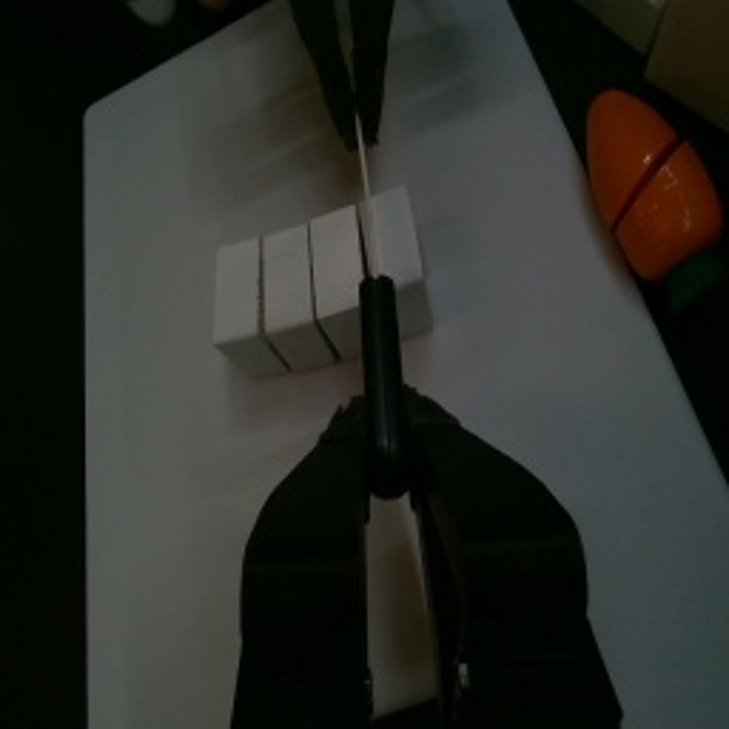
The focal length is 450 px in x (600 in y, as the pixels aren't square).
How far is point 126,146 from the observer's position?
28.8cm

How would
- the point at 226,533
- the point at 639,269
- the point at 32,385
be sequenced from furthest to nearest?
the point at 32,385 > the point at 226,533 > the point at 639,269

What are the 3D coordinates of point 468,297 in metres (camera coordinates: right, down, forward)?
(0.046, -0.022, 0.200)

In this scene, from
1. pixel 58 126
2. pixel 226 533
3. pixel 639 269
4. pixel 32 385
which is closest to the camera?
pixel 639 269

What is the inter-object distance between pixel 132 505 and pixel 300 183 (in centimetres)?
15.0

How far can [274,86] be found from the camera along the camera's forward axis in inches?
10.50

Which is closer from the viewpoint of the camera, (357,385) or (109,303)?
(357,385)

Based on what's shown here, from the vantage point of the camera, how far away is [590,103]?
0.683 feet

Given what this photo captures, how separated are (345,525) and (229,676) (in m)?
0.139

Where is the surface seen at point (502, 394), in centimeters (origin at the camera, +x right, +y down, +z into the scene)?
(5.7, 1.0, 18.6)

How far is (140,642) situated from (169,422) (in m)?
0.076

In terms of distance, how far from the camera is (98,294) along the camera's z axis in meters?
0.260

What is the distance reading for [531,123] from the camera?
21.4cm

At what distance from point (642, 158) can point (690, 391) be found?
69mm

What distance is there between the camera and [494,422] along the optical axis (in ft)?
0.603

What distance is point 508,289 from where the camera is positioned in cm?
19.6

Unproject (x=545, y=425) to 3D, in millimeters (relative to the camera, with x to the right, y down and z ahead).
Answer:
(72, 19, 178)

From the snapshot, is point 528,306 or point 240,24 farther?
point 240,24

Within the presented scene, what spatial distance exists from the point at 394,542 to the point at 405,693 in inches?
1.63

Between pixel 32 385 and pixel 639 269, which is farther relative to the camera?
pixel 32 385

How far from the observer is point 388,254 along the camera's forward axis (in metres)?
0.172

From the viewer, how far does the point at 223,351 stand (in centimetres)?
19.5

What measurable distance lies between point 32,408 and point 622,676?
0.296m
